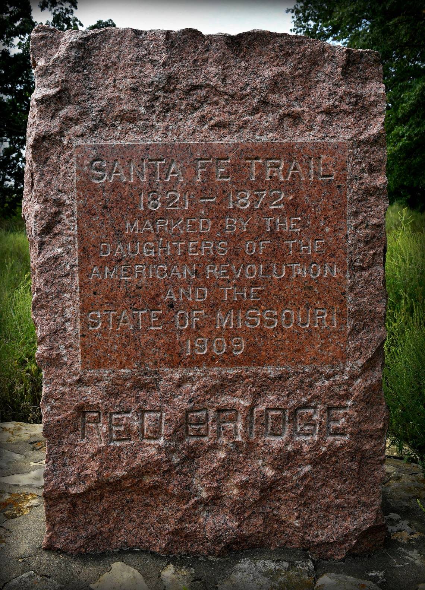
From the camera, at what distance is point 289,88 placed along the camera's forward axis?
86.8 inches

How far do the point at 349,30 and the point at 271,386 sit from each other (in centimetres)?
1003

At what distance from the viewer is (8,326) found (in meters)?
4.42

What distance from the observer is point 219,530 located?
2242mm

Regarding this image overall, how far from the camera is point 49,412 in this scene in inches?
87.8

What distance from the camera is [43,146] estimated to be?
2.19 metres

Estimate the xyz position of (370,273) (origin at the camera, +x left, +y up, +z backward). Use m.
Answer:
(-0.76, 0.10, -2.25)

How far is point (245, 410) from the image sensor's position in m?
2.24

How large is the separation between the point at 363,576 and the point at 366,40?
29.7 ft

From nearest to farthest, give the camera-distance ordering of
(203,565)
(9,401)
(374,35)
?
(203,565)
(9,401)
(374,35)

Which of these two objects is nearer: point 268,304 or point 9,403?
point 268,304

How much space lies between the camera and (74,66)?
2174mm

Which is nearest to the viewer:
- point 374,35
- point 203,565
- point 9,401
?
point 203,565

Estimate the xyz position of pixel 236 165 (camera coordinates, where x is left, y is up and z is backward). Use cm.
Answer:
(-11, 62, -223)

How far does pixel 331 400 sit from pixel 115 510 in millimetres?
1174

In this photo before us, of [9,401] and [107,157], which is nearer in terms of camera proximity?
[107,157]

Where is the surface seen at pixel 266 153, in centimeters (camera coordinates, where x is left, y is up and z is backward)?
(-26, 67, -222)

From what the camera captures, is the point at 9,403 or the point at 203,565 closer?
the point at 203,565

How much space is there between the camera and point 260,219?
7.34 feet

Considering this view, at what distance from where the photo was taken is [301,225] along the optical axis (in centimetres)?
224

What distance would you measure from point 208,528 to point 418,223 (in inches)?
267

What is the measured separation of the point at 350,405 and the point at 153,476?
1.01 meters

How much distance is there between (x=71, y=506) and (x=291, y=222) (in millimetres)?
1727
